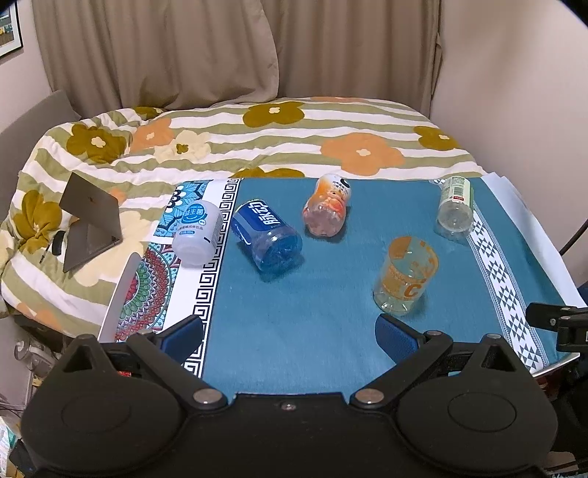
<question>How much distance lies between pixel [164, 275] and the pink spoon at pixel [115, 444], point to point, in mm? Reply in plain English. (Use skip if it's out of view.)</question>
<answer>skip</answer>
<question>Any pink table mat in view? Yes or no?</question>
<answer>no</answer>
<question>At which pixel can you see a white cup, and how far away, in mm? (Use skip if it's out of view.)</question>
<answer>[197, 234], 336 millimeters</answer>
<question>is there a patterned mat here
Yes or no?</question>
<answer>yes</answer>
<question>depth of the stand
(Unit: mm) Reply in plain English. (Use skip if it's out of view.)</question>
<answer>627 millimeters or so.</answer>
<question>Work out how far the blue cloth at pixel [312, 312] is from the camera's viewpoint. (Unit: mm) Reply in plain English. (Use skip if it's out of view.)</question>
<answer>Approximately 323 millimeters.</answer>
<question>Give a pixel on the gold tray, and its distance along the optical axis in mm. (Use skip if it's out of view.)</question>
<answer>skip</answer>
